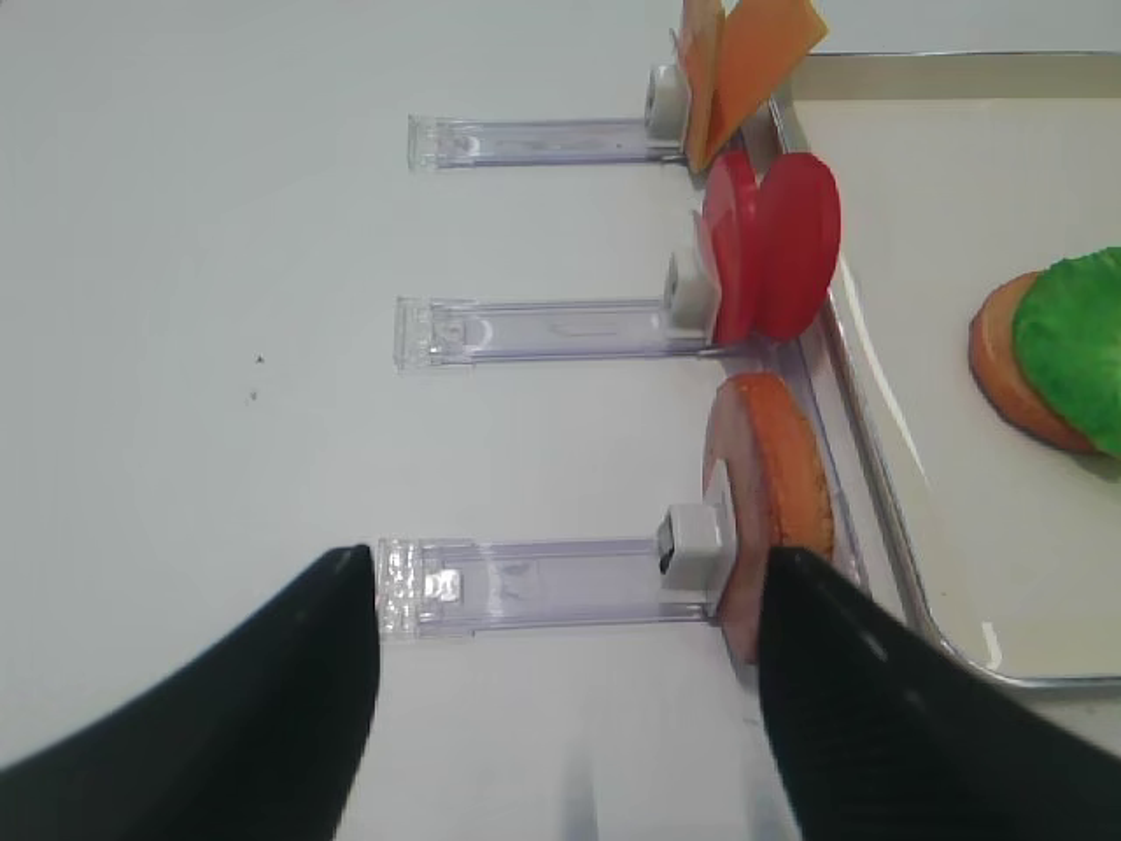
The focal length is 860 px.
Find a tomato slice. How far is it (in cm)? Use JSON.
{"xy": [799, 202], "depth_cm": 34.9}
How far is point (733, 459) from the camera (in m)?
0.291
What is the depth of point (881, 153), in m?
0.487
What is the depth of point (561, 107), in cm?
50.7
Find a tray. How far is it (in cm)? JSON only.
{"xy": [974, 165], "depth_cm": 48.1}
